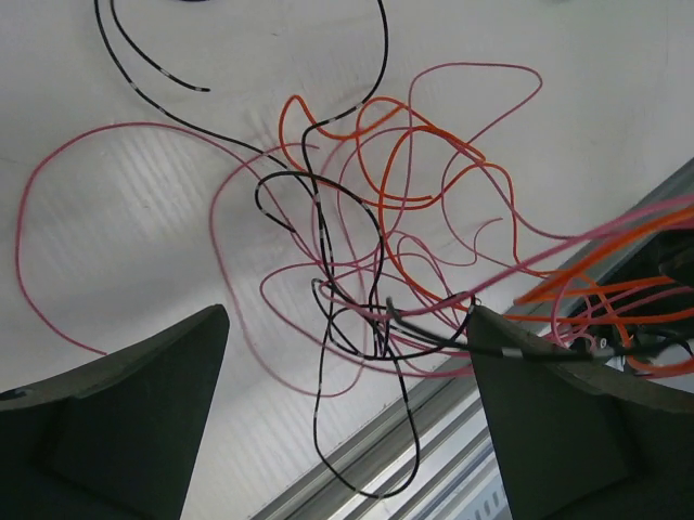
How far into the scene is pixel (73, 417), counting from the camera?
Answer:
From the lens, pixel (73, 417) is about 6.8cm away.
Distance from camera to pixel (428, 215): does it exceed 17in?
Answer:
Nope
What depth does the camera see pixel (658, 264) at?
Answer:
The z-distance from the camera to pixel (658, 264) is 39.9cm.
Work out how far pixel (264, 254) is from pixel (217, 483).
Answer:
The vector from pixel (264, 254) to pixel (217, 483) has a length of 12.3cm.
